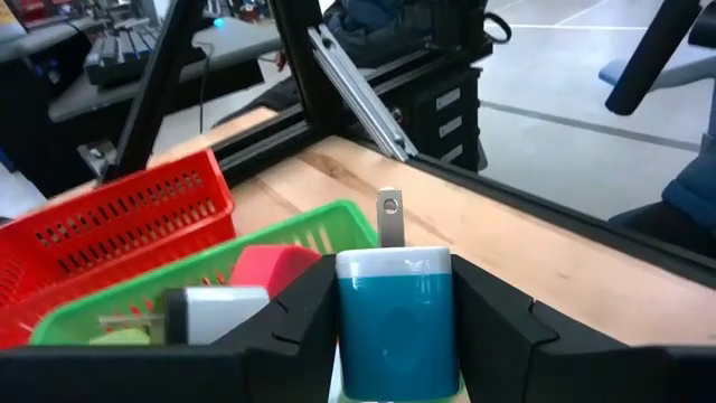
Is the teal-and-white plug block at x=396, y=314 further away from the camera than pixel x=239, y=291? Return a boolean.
False
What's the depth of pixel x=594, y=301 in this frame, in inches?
6.8 inches
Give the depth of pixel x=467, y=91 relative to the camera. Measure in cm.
47.9 centimeters
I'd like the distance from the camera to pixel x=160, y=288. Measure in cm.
16.9 centimeters
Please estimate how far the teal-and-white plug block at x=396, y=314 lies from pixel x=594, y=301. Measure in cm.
13.9 centimeters
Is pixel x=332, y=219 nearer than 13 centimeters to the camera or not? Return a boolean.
False
